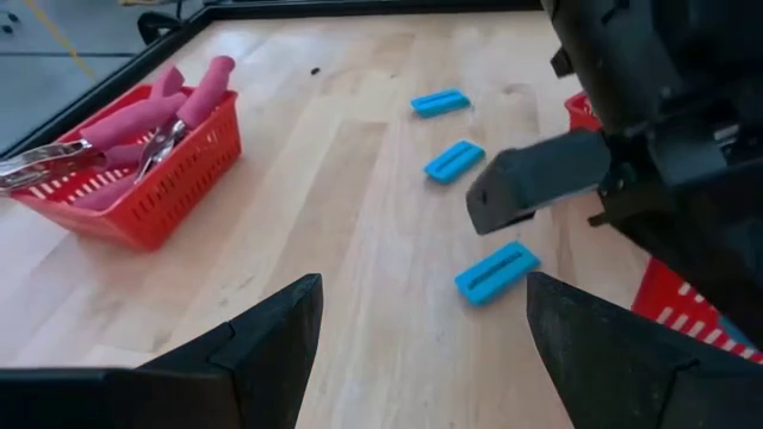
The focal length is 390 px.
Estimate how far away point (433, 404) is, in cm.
19.5
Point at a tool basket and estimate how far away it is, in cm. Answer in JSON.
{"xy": [136, 224], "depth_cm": 26.4}
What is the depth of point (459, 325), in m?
0.222
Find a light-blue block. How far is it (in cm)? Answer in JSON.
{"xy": [448, 100], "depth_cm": 37.0}
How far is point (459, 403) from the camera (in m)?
0.194
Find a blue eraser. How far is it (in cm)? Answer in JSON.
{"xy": [496, 273], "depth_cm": 23.2}
